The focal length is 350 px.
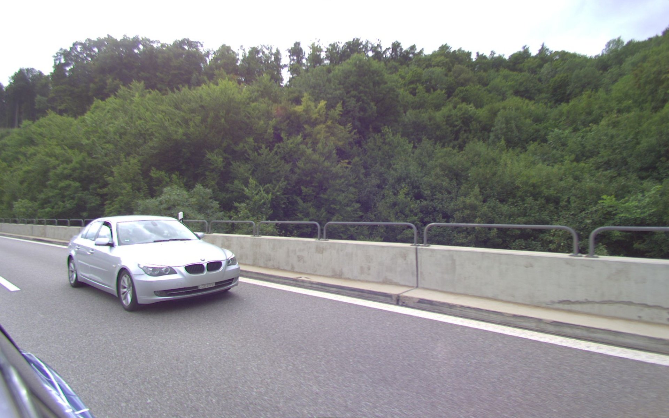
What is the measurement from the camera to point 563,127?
4754 cm

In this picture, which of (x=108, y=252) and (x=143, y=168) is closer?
(x=108, y=252)

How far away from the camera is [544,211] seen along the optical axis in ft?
92.4

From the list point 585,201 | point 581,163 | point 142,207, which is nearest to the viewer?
point 142,207

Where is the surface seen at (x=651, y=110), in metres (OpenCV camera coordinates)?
(34.58, -10.08, 37.28)

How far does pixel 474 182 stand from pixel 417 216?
229 inches

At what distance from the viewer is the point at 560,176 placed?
31820 mm

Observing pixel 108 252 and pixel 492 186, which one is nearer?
pixel 108 252

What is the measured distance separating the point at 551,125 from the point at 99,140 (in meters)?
56.6

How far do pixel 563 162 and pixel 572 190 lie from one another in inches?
604

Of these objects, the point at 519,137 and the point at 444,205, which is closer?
the point at 444,205

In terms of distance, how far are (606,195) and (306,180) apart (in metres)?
22.9

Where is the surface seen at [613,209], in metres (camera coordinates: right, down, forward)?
(20.68, 0.13, 25.33)

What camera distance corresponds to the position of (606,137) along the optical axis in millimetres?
33547

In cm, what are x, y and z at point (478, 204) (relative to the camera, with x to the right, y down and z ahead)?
(1167, -22, 2716)

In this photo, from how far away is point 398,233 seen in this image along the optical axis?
1111 inches

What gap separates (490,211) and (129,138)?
1300 inches

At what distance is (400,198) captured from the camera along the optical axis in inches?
1362

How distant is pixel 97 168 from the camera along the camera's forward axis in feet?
103

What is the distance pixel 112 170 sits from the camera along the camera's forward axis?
3040 centimetres

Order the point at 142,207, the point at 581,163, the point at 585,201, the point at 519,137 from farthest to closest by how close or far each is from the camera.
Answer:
the point at 519,137 > the point at 581,163 > the point at 585,201 > the point at 142,207

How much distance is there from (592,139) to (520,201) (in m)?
17.2

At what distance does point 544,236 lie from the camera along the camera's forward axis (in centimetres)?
2543
